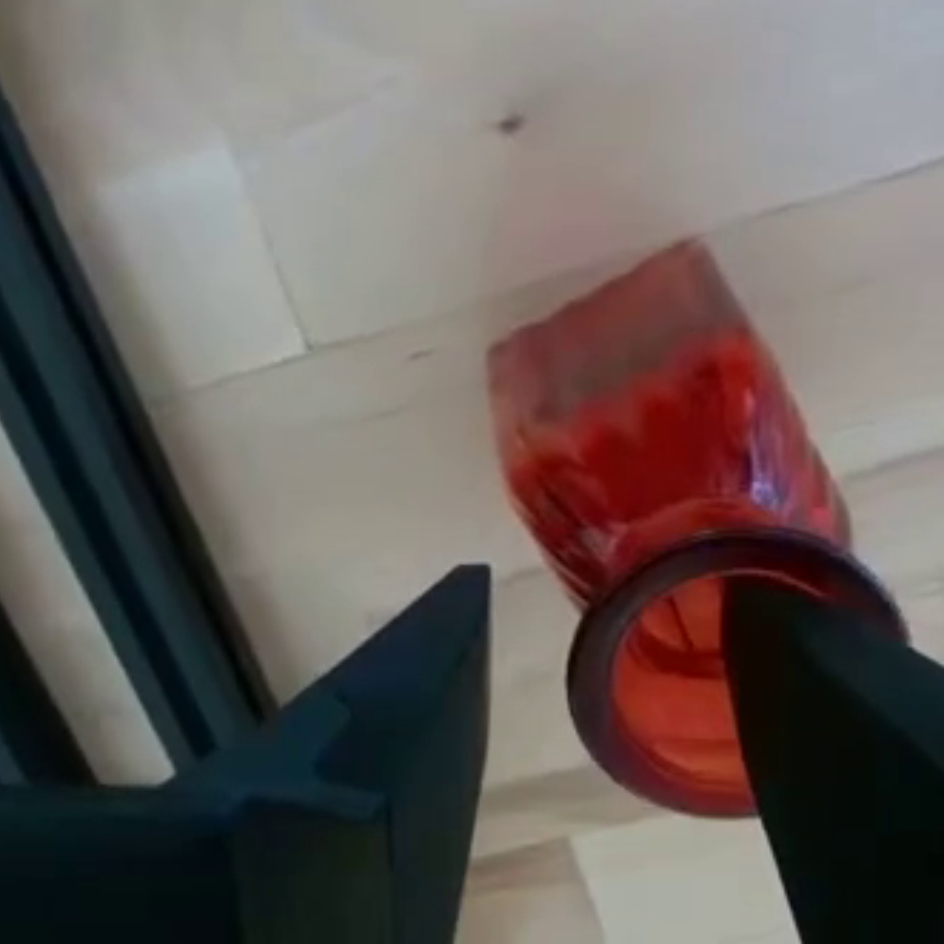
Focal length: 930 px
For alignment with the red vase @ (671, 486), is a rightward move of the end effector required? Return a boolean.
true
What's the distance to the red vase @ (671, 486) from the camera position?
12.2 centimetres
